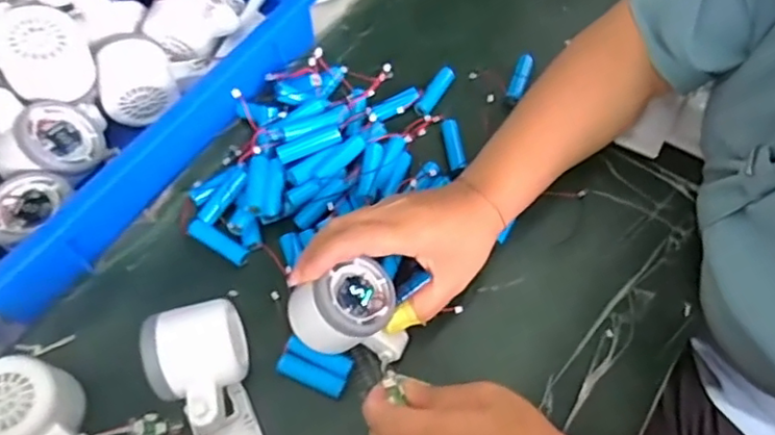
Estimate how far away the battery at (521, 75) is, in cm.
55.9
